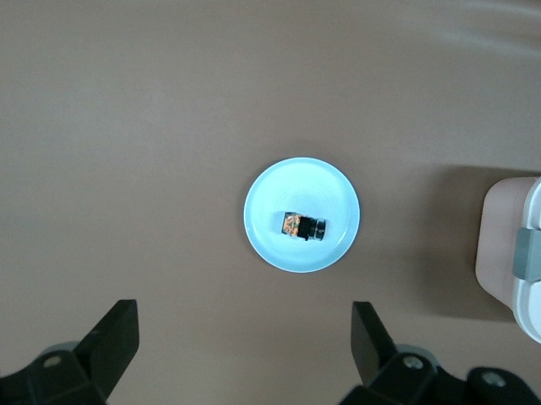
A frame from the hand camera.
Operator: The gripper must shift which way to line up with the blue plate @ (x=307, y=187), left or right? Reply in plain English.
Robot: Looks like right.
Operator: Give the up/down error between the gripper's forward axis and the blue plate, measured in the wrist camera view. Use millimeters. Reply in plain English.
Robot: Move 19 mm up.
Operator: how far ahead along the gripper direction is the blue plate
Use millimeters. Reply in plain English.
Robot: About 435 mm along the axis.
